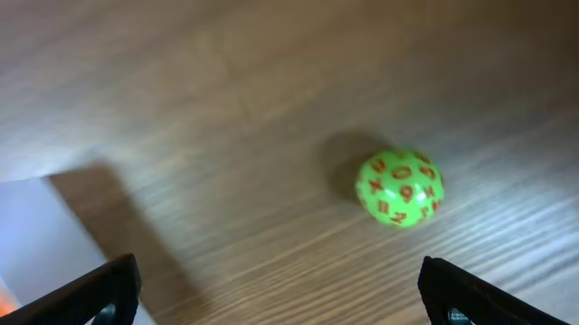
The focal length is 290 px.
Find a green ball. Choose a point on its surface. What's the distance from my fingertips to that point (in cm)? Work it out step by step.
Where the fingertips would meet: pixel (286, 269), depth ≈ 9.5 cm
Green ball: pixel (399, 183), depth ≈ 21.6 cm
Ahead = object depth - fingertip depth = 21.6 - 9.5 = 12.1 cm
Right of the fingertips ≈ 8.3 cm
Down from the fingertips ≈ -1.8 cm
Distance = sqrt(ahead^2 + right^2 + down^2) = sqrt(12.1^2 + 8.3^2 + (-1.8)^2) = 14.8 cm
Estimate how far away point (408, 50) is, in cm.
26.5
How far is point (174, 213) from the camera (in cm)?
28.3
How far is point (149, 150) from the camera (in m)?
0.278
